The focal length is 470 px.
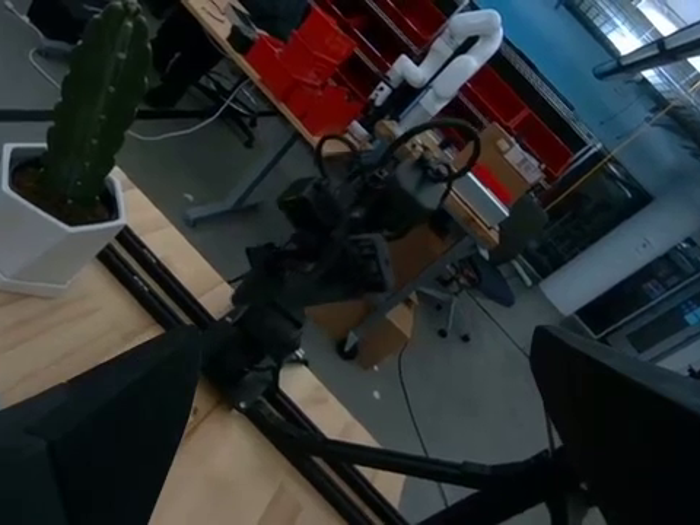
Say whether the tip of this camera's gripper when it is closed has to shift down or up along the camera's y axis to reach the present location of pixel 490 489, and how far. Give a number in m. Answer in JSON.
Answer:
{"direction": "down", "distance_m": 0.271}

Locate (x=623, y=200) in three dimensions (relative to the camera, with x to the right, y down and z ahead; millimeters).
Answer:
(2903, -659, 5135)

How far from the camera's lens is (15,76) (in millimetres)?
2145

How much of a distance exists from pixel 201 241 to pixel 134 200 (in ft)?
5.358

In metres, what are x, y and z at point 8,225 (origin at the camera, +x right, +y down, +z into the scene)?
(-0.368, -0.040, 0.488)

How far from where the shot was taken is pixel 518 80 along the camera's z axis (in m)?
4.764

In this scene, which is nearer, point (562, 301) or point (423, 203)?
point (423, 203)

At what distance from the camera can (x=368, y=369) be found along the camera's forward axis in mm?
2702

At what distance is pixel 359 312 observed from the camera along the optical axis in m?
2.605

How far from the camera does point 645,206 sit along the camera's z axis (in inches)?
200.78

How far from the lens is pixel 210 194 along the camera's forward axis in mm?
2743

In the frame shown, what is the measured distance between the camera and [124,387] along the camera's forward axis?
7.2cm

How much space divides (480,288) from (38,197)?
3.789m

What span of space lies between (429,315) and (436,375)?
2.322ft

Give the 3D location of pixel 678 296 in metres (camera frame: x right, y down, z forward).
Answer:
(3.607, 0.377, 5.311)

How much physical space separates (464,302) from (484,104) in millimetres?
1864

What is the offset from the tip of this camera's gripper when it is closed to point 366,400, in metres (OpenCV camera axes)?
(0.081, 0.707, 2.383)

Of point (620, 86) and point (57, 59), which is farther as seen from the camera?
point (620, 86)

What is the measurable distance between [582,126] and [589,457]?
532.7 centimetres

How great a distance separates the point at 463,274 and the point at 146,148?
263.6 centimetres

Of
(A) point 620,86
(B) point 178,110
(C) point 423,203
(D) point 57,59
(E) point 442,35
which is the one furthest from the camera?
(A) point 620,86

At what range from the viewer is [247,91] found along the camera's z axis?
3.556 m

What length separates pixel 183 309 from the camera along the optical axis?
716 millimetres

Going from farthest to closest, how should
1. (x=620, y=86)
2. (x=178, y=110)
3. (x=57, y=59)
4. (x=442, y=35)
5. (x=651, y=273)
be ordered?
(x=651, y=273) → (x=620, y=86) → (x=178, y=110) → (x=57, y=59) → (x=442, y=35)

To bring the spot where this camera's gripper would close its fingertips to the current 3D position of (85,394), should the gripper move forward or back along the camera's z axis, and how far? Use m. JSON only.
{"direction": "back", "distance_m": 0.041}

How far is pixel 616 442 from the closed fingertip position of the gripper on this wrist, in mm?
50

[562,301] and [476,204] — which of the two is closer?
[476,204]
